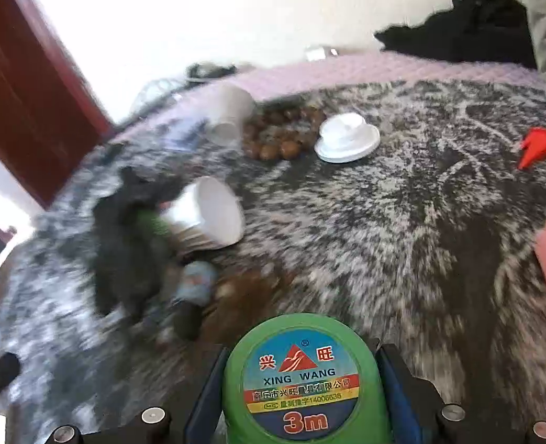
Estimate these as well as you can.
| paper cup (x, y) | column 211, row 214 |
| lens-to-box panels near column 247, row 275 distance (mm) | Not in frame |
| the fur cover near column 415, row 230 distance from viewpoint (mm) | 213 |
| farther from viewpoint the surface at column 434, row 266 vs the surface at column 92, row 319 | surface at column 92, row 319 |
